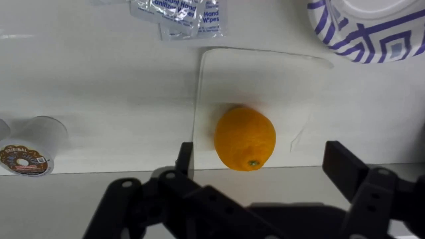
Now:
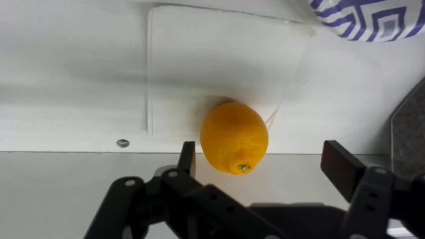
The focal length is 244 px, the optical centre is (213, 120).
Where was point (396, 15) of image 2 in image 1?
[402, 38]
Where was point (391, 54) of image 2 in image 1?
[411, 68]
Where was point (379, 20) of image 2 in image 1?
[387, 44]
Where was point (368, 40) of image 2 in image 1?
[379, 62]
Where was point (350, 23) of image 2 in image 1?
[359, 51]
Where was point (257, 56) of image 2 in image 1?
[286, 82]
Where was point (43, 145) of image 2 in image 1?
[121, 166]
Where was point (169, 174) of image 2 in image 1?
on the gripper
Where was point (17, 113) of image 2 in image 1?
[105, 142]
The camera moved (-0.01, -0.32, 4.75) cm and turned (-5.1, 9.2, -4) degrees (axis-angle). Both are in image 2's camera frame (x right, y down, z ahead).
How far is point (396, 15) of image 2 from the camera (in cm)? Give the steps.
Match in image 1: (402, 38)
Lens distortion: small
Corrected for the turn = (402, 38) rotated by (5.1, -9.2, 4) degrees = (356, 34)
Disparity in x = 356 − 396 = -40 px
Pixels from centre = 356 − 213 = 143 px
Depth = (focal length × move right − pixels from centre × move ahead) ÷ disparity = (244 × (-0.01) − 143 × 4.75) ÷ (-40) = (-2.44 − 679.25) ÷ (-40) = -681.69 ÷ (-40) = 17.0 cm
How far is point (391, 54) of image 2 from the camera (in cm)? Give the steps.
Match in image 1: (411, 68)
Lens distortion: small
Corrected for the turn = (411, 68) rotated by (5.1, -9.2, 4) degrees = (359, 63)
Disparity in x = 359 − 391 = -32 px
Pixels from centre = 359 − 213 = 146 px
Depth = (focal length × move right − pixels from centre × move ahead) ÷ disparity = (244 × (-0.01) − 146 × 4.75) ÷ (-32) = (-2.44 − 693.5) ÷ (-32) = -695.94 ÷ (-32) = 21.7 cm
